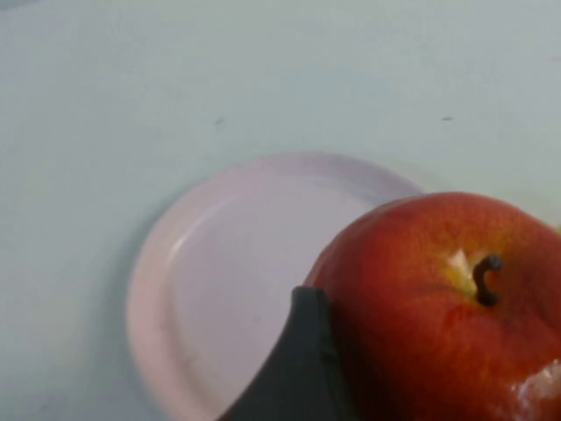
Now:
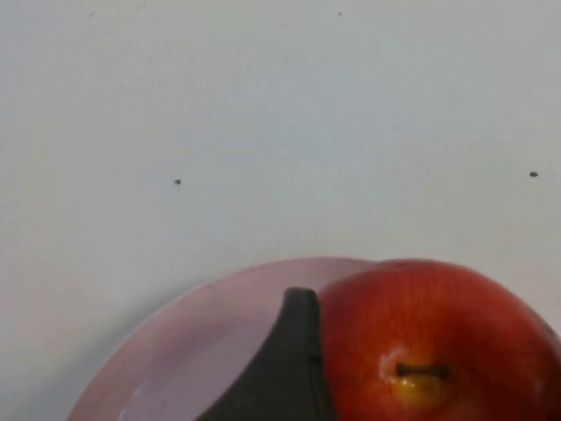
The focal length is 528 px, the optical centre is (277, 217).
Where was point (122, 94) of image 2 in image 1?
[188, 70]
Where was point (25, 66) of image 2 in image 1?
[122, 52]
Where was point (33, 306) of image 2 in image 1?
[125, 192]
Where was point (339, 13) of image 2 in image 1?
[339, 23]
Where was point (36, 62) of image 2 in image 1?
[130, 50]
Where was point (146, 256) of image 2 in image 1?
[199, 165]
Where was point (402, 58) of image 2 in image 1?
[378, 51]
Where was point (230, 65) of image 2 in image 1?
[262, 53]
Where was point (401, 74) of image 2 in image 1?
[376, 61]
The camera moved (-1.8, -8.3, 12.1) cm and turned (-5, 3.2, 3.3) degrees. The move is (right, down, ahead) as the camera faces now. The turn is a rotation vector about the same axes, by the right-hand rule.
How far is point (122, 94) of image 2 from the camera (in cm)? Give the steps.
Same point in image 1: (188, 70)
Lens distortion: small
Without the rotation = (188, 70) rotated by (5, -3.2, -3.3) degrees = (144, 23)
Parallax in y = 23 − 94 = -71 px
Pixels from centre = 23 − 217 = -194 px
Depth = (focal length × move down − pixels from centre × move ahead) ÷ parallax = (528 × (-8.3) − (-194) × 12.1) ÷ (-71) = (-4382.4 − (-2347.4)) ÷ (-71) = -2035 ÷ (-71) = 28.7 cm
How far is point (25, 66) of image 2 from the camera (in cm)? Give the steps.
Same point in image 1: (122, 52)
Lens distortion: small
Without the rotation = (122, 52) rotated by (5, -3.2, -3.3) degrees = (73, 7)
Parallax in y = 7 − 66 = -59 px
Pixels from centre = 7 − 217 = -210 px
Depth = (focal length × move down − pixels from centre × move ahead) ÷ parallax = (528 × (-8.3) − (-210) × 12.1) ÷ (-59) = (-4382.4 − (-2541)) ÷ (-59) = -1841.4 ÷ (-59) = 31.2 cm
